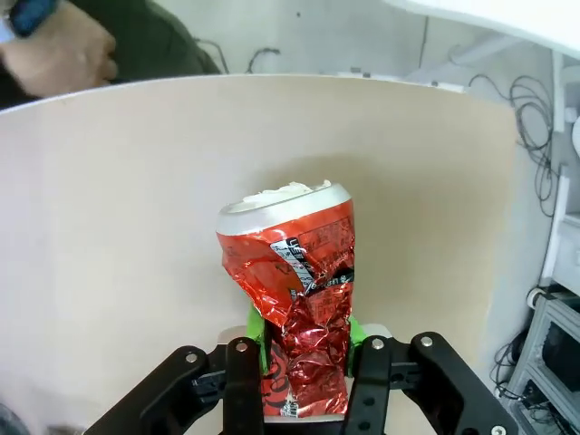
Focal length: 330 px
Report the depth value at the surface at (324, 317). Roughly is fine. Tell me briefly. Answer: Maybe 12 cm.
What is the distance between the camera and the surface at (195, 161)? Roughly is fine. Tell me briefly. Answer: 17 cm or so.
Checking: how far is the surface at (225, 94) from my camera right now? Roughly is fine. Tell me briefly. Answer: I'd say 16 cm.
